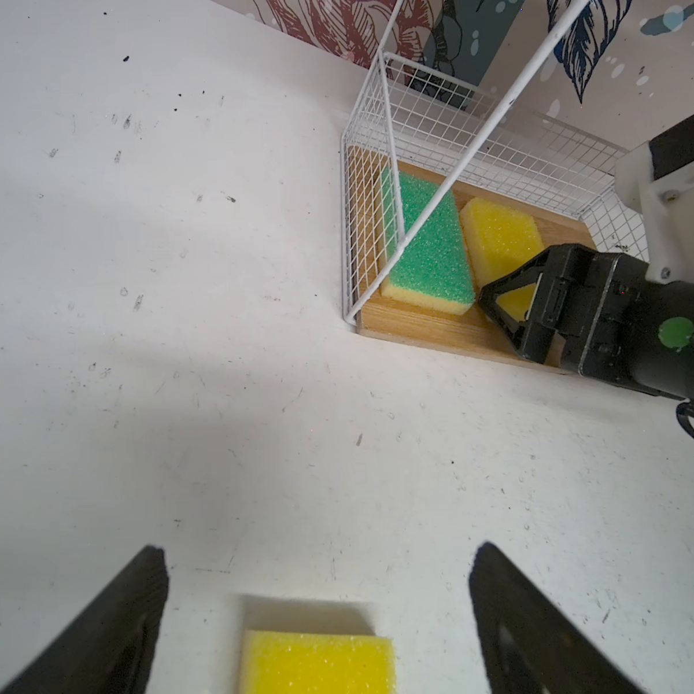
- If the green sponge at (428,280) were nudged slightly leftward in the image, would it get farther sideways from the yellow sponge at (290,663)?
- No.
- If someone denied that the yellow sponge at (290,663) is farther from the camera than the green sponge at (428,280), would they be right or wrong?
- Right.
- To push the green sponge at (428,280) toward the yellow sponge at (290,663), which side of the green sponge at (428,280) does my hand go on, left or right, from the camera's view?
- Right.
